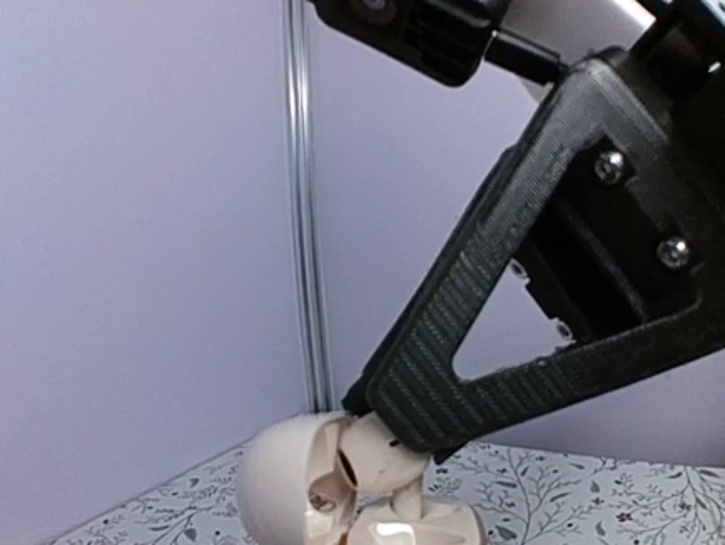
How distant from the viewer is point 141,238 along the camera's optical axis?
69.7 cm

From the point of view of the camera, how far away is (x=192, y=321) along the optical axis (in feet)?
2.534

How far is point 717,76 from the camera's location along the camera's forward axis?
89mm

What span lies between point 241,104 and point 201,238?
0.716ft

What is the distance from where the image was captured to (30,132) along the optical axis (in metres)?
0.558

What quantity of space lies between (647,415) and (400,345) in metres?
0.727

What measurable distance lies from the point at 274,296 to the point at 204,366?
180 mm

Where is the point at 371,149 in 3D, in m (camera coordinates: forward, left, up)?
(0.876, -0.013, 0.191)

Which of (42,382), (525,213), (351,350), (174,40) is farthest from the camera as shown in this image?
(351,350)

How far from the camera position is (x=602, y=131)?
0.101 meters

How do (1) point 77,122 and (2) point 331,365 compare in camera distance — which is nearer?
(1) point 77,122

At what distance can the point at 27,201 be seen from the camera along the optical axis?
561mm

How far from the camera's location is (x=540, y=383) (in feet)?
0.319

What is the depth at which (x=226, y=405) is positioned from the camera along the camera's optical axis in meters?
0.825

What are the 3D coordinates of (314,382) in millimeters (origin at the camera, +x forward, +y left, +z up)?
(985, 84, -191)

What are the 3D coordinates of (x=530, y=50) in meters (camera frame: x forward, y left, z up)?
(0.135, -0.042, 0.057)

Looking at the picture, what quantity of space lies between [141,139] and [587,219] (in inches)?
27.03

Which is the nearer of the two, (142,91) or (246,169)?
(142,91)

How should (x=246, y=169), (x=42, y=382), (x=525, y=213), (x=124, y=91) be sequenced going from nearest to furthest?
(x=525, y=213)
(x=42, y=382)
(x=124, y=91)
(x=246, y=169)

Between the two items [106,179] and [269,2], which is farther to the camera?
[269,2]

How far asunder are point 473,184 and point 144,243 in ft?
1.491

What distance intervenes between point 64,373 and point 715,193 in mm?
667

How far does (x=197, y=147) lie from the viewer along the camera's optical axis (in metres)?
0.772
